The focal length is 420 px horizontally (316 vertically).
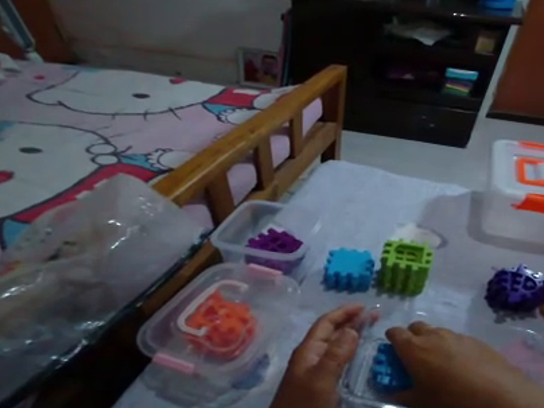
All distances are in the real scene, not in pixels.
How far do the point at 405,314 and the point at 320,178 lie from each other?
359mm

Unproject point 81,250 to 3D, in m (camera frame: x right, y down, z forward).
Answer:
(-0.178, 0.061, 0.458)

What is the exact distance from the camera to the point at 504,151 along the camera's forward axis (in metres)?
0.563

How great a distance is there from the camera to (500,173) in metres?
0.517

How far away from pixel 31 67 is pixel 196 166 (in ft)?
3.533

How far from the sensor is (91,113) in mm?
1127

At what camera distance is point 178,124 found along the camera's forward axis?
1048mm

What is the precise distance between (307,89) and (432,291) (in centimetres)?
61.0

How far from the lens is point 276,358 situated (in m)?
0.413

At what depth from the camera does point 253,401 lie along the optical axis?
0.376 m

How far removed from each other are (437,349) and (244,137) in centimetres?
51.8

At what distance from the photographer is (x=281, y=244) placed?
18.80 inches

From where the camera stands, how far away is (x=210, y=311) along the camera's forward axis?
1.328 feet

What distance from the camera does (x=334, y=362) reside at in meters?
0.307

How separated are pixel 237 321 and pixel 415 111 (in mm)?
1710

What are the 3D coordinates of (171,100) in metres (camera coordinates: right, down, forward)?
(-0.239, -0.346, 1.170)

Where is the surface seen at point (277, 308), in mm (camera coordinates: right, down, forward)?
(9, 157, 473)
